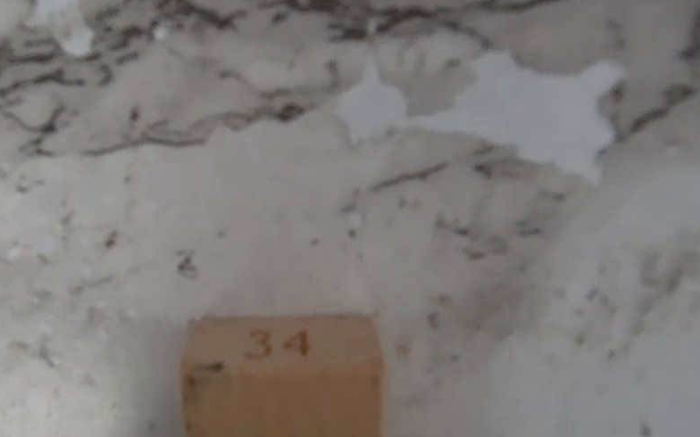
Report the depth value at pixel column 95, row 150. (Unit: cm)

7.4

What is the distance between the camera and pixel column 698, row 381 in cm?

9.0

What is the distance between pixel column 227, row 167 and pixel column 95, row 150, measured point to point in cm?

1.7

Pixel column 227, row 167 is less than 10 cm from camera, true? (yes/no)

yes

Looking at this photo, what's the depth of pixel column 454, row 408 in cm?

8.8

